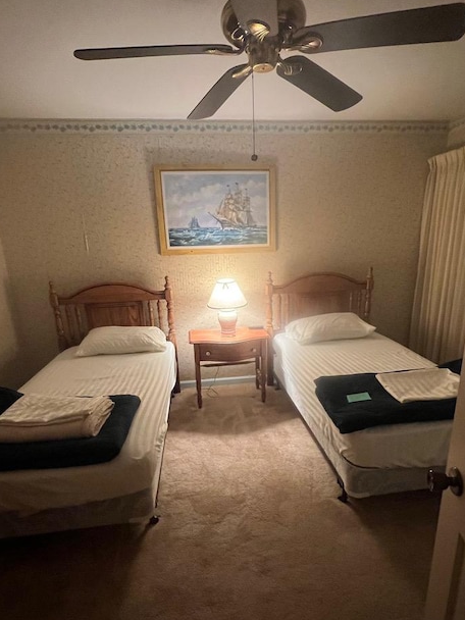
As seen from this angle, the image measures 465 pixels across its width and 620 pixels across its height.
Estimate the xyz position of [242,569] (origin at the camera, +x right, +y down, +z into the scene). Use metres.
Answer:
(0.05, 1.23, 1.55)

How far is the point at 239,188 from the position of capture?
3.28 m

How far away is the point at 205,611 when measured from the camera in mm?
1371

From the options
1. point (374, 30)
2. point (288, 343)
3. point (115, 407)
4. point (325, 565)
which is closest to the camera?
point (374, 30)

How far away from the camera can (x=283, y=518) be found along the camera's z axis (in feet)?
5.99

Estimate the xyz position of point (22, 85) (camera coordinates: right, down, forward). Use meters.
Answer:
(-1.27, -1.35, 2.36)

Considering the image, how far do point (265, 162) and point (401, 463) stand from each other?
2.66 metres

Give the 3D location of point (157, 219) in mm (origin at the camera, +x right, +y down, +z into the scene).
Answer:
(-657, -775, 3270)

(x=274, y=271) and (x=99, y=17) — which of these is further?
(x=274, y=271)

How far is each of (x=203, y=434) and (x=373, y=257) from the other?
2.37 m

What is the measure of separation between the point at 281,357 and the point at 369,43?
2250mm

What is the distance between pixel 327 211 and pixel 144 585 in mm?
3175

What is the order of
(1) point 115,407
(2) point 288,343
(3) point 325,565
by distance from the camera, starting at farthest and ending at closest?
(2) point 288,343 > (1) point 115,407 > (3) point 325,565

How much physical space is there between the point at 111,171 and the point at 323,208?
1.91 meters

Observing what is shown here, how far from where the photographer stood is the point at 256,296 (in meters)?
3.49

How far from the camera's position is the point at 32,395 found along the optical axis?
2136 millimetres

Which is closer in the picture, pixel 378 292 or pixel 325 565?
pixel 325 565

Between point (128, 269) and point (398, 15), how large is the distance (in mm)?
2679

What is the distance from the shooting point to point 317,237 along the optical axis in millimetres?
3460

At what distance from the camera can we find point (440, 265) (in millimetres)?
3199

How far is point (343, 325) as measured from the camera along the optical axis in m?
3.14

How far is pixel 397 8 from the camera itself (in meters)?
1.66

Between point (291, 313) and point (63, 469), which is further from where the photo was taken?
point (291, 313)
